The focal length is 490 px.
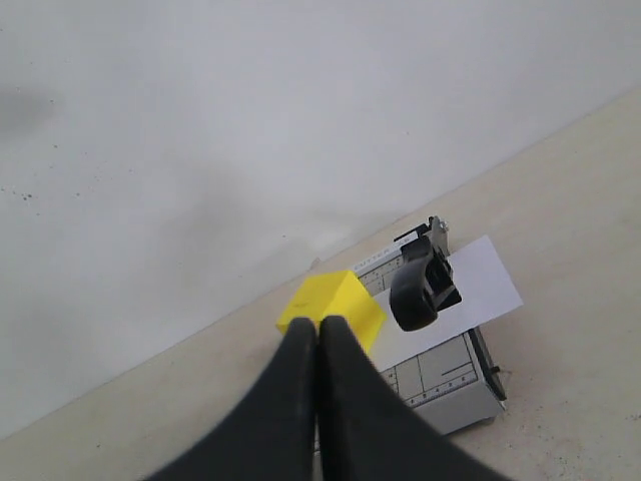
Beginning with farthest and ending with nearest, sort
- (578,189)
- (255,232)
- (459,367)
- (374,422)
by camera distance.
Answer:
(255,232) → (578,189) → (459,367) → (374,422)

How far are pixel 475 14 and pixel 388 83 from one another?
0.392 feet

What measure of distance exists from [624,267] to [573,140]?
23.7cm

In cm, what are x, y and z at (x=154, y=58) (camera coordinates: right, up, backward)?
(-19.7, 19.2, -59.5)

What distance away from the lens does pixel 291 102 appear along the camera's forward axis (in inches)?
24.05

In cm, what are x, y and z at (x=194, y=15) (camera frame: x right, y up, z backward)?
(-14.3, 23.4, -57.1)

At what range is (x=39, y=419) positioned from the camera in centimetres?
89.0

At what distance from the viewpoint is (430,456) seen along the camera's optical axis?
2.53 inches

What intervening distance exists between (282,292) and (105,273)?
267mm

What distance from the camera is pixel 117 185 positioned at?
673mm

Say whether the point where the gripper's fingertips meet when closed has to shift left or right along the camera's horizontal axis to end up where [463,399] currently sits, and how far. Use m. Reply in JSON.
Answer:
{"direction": "right", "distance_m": 0.099}

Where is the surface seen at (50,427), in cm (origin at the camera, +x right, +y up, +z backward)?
(-45.6, -35.3, -84.4)

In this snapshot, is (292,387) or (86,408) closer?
(292,387)

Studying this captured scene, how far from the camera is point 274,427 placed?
0.072 m

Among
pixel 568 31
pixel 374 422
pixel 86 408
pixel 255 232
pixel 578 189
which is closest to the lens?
pixel 374 422

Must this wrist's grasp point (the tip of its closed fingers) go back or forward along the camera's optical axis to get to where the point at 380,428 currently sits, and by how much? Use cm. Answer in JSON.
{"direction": "back", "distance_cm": 4.8}

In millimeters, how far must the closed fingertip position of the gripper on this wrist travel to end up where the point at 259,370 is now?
494

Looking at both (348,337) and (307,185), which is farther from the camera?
(307,185)

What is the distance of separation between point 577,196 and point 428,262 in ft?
0.972

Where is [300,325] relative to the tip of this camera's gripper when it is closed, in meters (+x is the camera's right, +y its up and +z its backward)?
(-0.004, 0.008, 0.010)

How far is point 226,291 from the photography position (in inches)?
29.30

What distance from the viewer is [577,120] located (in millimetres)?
606

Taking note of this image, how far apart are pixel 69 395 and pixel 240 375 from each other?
43.5 centimetres

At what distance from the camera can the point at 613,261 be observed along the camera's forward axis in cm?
39.9

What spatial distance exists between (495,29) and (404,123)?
144 millimetres

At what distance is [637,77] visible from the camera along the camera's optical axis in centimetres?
58.1
